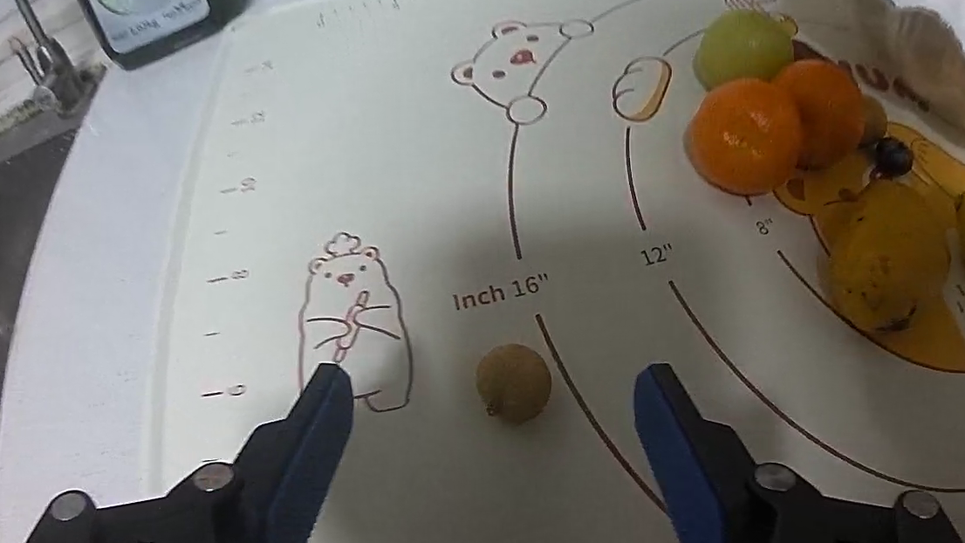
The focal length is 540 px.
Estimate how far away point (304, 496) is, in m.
0.083
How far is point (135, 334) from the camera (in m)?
0.183
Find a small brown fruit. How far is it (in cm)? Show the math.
Location: (510, 375)
Edge pixels: (497, 347), (531, 418)
Size in the image = √((531 − 497)² + (418 − 347)²) = 79 px
Real size ≈ 2.3 cm
Distance from the camera = focal length × real size / size in the image = 540 × 2.3 / 79 = 15.7 cm
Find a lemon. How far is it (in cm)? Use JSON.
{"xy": [889, 261], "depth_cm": 14.4}
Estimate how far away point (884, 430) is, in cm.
14.1
